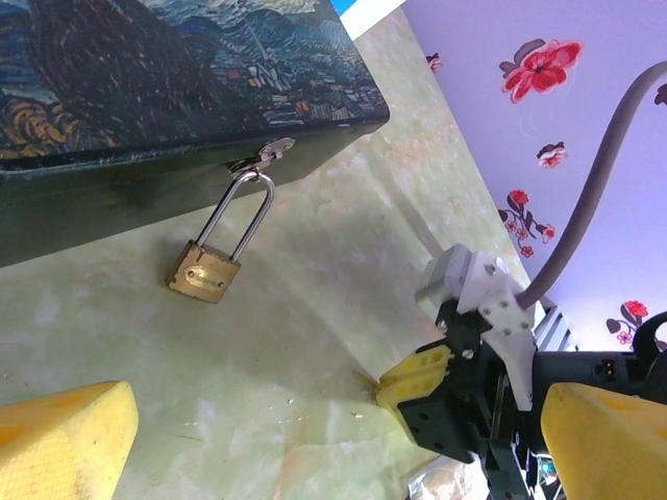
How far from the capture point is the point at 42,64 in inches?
4.58

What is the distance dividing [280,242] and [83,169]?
0.170 metres

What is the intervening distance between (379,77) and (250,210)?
328mm

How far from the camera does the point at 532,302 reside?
0.686 feet

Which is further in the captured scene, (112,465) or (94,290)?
(94,290)

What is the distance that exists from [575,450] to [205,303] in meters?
0.184

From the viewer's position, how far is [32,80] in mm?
113

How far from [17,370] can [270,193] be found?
0.129m

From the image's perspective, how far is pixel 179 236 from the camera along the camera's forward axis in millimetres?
226

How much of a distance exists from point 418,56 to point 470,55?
0.116 meters

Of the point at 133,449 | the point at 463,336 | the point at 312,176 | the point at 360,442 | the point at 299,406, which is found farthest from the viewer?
the point at 312,176

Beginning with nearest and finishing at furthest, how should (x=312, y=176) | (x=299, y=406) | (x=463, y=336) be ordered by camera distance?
(x=463, y=336)
(x=299, y=406)
(x=312, y=176)

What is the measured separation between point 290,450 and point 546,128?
25.51 inches

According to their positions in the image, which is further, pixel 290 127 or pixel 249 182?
pixel 249 182

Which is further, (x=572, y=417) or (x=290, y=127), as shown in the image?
(x=290, y=127)

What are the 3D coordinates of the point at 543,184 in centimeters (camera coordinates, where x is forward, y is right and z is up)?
(67.6, 34.8, 10.8)

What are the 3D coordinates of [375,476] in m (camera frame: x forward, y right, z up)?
(0.262, 0.027, -0.146)

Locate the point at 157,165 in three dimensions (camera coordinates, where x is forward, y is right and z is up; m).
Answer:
(0.140, -0.060, 0.029)

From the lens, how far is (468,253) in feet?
0.716

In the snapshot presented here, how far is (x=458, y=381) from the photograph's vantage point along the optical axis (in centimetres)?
23.0

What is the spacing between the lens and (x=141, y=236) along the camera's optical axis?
0.690ft

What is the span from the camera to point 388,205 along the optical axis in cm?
40.7

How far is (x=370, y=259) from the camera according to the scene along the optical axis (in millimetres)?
349
